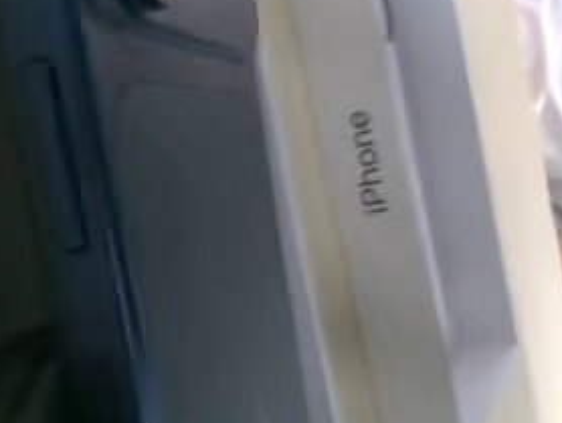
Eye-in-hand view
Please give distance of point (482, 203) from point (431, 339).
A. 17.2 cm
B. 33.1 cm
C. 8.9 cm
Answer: C.
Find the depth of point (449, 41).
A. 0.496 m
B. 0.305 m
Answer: B.
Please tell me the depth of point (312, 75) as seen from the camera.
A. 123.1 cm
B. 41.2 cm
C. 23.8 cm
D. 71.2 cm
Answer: C.
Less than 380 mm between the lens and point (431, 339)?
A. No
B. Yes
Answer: B.
